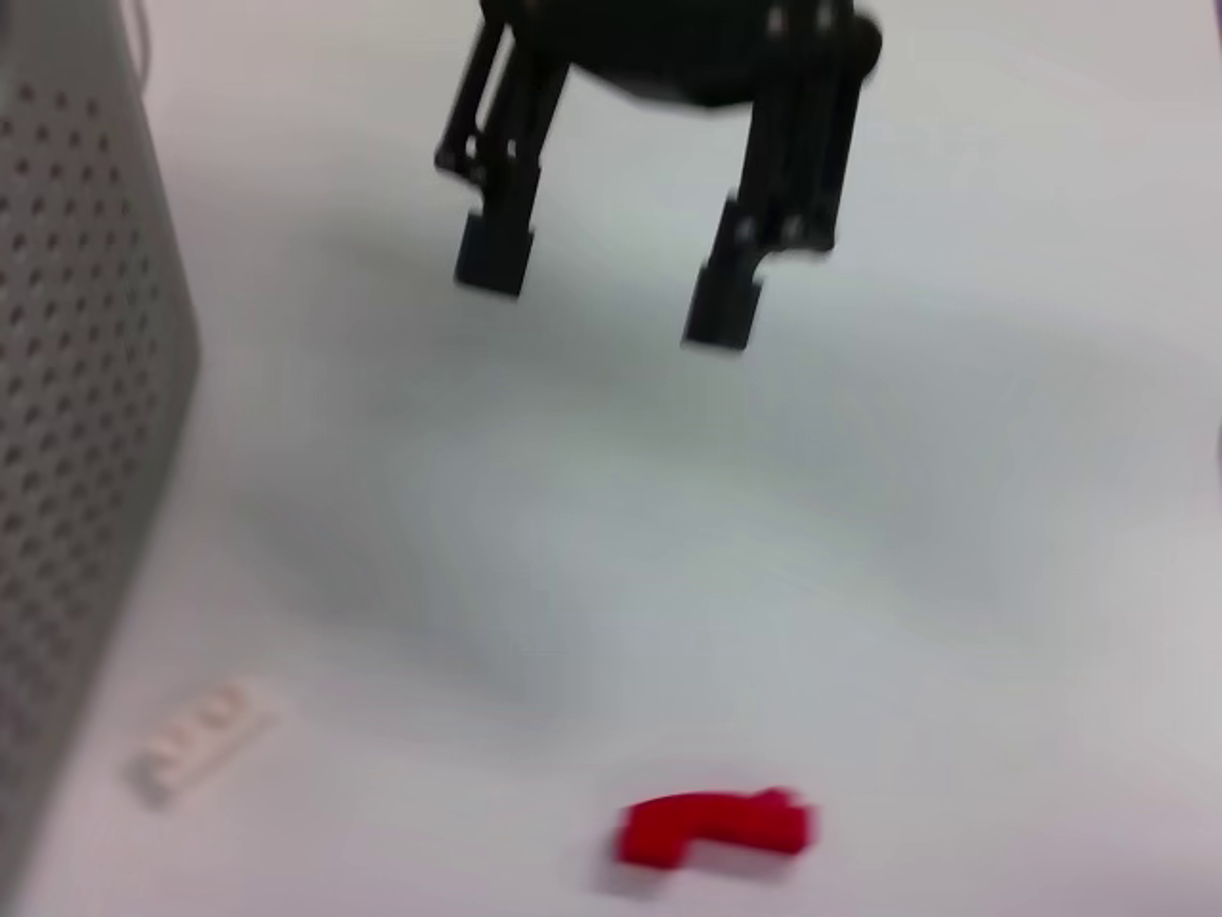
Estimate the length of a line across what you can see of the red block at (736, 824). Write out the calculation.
Actual size ≈ 4.9 cm
Endpoints: (615, 839), (812, 815)
Apparent size = √((812 − 615)² + (839 − 815)²) = 198 px
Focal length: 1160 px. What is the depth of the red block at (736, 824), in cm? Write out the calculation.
Depth = focal length × actual size ÷ apparent size = 1160 × 4.9 ÷ 198 = 28.7 cm
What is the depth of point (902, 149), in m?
0.448
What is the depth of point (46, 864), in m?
0.280
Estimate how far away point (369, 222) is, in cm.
40.3
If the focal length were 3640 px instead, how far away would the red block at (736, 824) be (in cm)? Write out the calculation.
Depth = focal length × actual size ÷ apparent size = 3640 × 4.9 ÷ 198 = 90.1 cm
